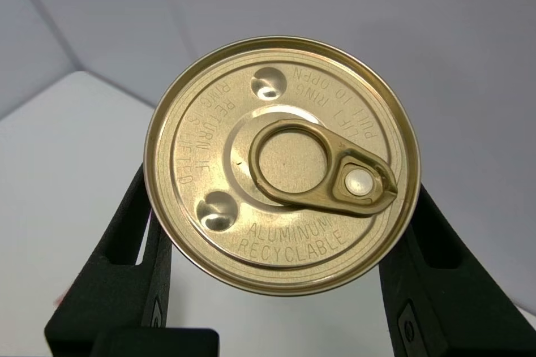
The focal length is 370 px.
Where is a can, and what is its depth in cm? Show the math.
Location: (282, 160)
Endpoints: (144, 166), (419, 166)
Apparent size = 419 - 144 = 275 px
Real size ≈ 6.9 cm
Depth = focal length · real size / apparent size = 370 · 6.9 / 275 = 9.3 cm
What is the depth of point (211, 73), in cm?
10.0
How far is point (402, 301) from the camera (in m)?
0.090
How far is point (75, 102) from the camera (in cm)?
59.2
